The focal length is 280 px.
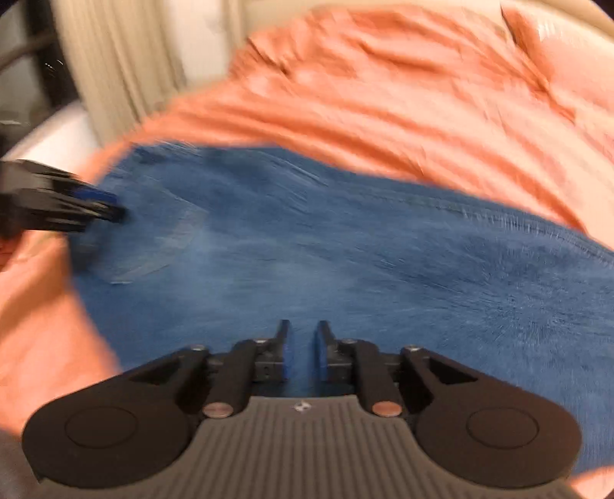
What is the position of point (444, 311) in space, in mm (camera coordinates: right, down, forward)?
(94, 35, 175)

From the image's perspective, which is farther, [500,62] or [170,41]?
[170,41]

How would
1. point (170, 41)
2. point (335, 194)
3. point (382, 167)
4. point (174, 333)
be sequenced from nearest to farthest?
point (174, 333), point (335, 194), point (382, 167), point (170, 41)

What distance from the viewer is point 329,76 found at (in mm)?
561

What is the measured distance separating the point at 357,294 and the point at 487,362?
10.0cm

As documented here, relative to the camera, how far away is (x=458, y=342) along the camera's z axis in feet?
0.519

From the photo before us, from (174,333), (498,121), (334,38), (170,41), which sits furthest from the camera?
(170,41)

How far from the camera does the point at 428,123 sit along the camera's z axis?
355mm

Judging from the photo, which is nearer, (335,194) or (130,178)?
(335,194)

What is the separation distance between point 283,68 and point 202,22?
96.2cm

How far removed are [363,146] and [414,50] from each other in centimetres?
49.9

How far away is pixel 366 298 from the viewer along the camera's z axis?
18.9cm

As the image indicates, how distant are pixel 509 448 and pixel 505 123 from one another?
496 millimetres

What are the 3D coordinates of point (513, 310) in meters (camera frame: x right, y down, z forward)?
(0.150, 0.037, 0.164)

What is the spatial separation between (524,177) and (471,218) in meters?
0.128

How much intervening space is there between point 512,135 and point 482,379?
429 millimetres

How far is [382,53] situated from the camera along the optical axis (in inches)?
22.74

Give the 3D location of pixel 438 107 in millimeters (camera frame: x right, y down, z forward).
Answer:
(227, -252, 400)

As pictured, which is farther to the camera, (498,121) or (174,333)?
(498,121)

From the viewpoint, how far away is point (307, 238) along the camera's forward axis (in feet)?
0.744

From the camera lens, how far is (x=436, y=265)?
19.7 cm

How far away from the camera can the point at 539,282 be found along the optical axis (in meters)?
0.171

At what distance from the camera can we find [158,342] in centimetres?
16.0
